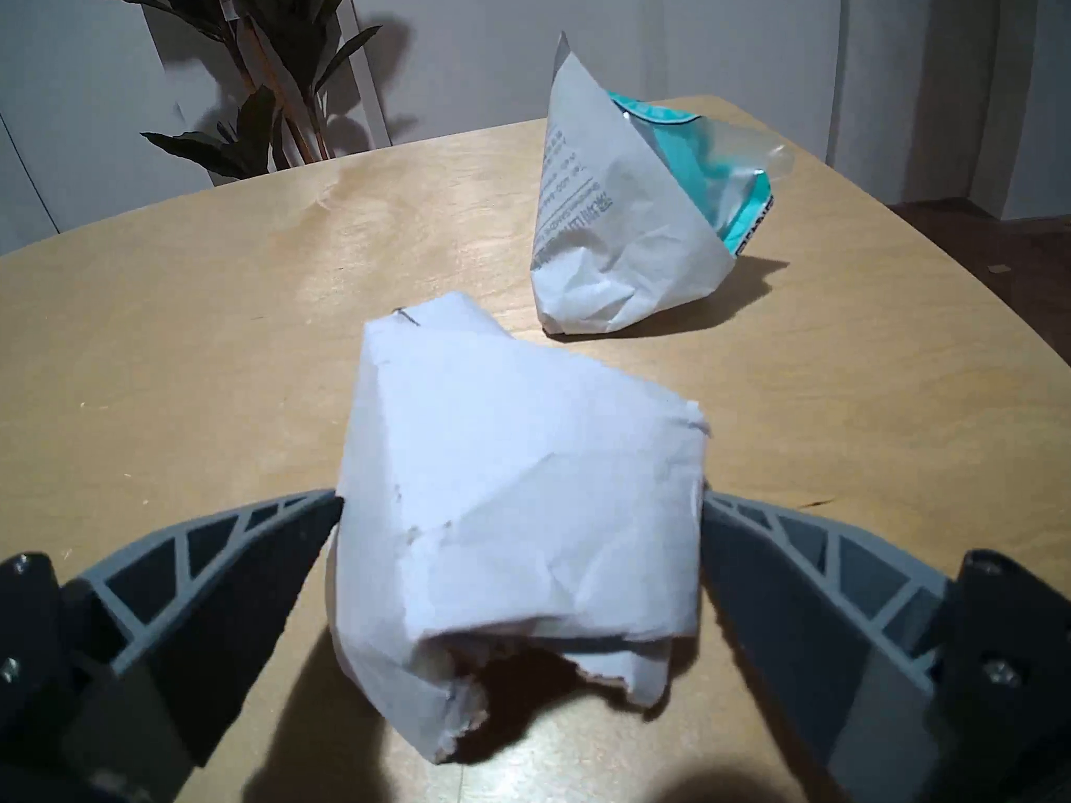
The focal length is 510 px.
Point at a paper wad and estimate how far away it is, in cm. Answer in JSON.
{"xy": [520, 484], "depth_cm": 9.1}
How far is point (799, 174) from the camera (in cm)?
27.3
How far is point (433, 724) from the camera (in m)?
0.081
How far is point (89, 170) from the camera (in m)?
1.470
